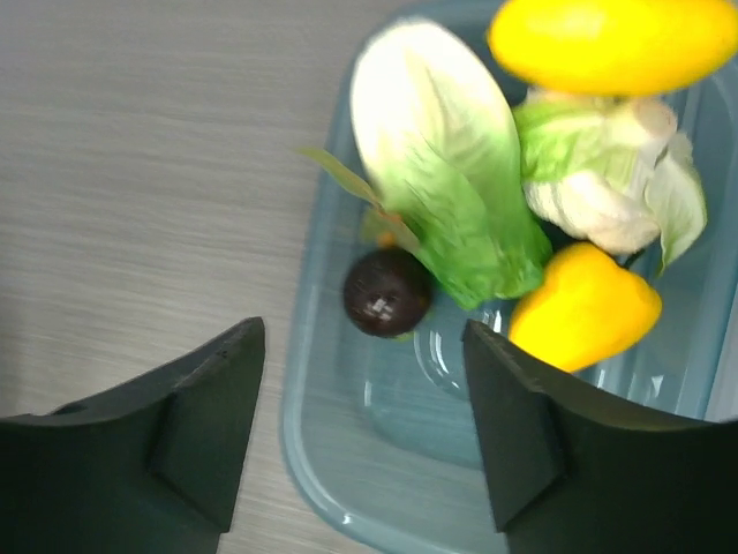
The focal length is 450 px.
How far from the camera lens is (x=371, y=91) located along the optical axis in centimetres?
25.4

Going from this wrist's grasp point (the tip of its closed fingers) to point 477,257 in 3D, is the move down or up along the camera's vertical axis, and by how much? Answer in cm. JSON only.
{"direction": "up", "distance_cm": 2.9}

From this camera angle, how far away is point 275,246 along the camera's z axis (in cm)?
38.8

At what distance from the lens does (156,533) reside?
3.12 inches

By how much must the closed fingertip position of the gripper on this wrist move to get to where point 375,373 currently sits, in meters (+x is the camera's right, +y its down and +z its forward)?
(0.007, 0.062, 0.226)

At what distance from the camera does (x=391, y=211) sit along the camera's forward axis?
27.9 centimetres

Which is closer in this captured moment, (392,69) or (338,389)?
(392,69)

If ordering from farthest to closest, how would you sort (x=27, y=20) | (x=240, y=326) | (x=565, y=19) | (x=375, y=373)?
(x=27, y=20) > (x=375, y=373) > (x=565, y=19) > (x=240, y=326)

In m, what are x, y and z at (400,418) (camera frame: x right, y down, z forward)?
(0.025, 0.117, 0.372)

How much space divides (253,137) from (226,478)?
13.09 inches

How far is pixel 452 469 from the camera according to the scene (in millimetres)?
366

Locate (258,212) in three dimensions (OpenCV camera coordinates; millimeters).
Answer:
(-97, -55, 390)

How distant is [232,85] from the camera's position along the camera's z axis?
1.284ft

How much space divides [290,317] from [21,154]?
0.313 m

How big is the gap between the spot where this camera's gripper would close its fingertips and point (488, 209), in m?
0.136

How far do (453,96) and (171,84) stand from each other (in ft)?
0.927

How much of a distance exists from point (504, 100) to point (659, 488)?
24.1 cm

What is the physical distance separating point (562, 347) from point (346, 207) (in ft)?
0.597

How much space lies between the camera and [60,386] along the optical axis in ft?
1.414

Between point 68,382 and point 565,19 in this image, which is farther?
point 68,382

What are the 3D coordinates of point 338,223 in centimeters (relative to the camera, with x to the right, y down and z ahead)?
(-2.5, -4.1, 34.7)

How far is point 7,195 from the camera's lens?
1.430 feet

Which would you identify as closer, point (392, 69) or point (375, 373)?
point (392, 69)

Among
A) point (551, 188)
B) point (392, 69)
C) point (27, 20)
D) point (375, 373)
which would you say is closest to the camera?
point (392, 69)

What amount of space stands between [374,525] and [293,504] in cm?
11.9

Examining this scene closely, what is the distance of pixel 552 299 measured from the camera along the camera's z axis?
28.7 cm

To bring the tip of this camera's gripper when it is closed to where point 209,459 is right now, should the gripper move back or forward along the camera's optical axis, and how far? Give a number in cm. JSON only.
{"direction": "back", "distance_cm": 5.1}
